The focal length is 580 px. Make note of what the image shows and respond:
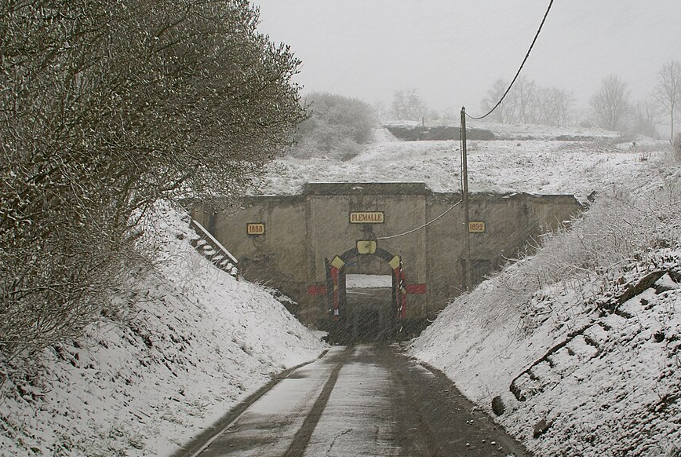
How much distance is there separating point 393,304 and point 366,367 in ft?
47.6

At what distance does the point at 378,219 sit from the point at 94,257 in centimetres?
2247

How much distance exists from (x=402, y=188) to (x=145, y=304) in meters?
18.7

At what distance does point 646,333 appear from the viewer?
6585 mm

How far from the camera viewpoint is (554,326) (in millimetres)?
9778

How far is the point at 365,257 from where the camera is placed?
160 ft

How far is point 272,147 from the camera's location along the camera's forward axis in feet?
44.0

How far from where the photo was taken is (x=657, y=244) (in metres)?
9.74

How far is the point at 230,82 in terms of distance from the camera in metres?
10.2

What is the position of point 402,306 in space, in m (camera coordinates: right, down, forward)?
(3.14, 3.93, 29.02)

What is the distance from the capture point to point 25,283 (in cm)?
592

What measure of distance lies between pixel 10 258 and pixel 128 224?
4.55 m

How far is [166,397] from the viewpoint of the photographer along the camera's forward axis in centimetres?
922

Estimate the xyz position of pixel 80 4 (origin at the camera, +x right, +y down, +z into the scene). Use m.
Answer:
(-3.10, -2.67, 7.02)

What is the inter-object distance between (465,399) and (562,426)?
11.5 feet

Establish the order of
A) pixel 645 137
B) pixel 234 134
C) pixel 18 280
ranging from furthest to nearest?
pixel 645 137
pixel 234 134
pixel 18 280

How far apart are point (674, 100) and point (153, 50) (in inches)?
2097

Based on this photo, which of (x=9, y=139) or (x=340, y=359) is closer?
(x=9, y=139)

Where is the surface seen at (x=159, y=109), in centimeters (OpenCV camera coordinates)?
(-242, -159, 783)

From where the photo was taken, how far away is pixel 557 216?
28764 mm

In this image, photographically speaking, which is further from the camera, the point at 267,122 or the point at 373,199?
the point at 373,199

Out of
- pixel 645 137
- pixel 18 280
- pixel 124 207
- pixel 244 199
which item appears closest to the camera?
pixel 18 280

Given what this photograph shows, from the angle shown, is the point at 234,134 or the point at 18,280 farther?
the point at 234,134
